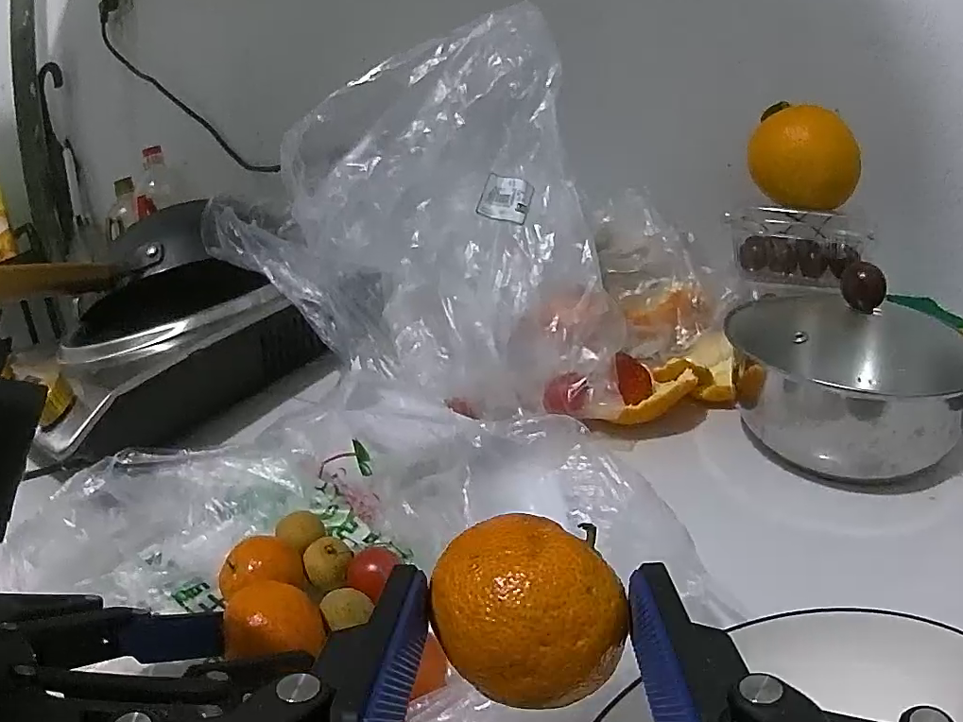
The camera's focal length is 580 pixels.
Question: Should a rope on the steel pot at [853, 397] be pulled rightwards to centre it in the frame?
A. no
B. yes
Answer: A

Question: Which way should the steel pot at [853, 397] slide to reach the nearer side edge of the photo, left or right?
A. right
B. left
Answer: A

